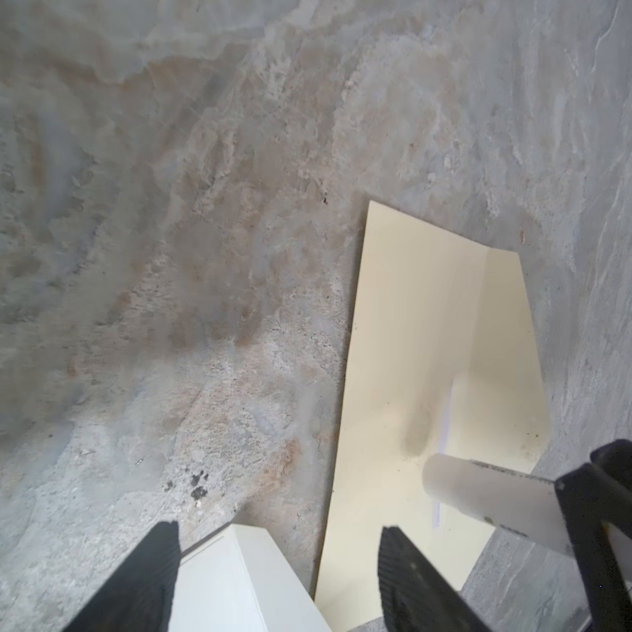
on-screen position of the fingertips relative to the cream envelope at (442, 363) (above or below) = Below
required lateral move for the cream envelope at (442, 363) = Right
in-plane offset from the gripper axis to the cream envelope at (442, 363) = 4.0 inches right and 0.9 inches down
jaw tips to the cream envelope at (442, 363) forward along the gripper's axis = 4.9 inches
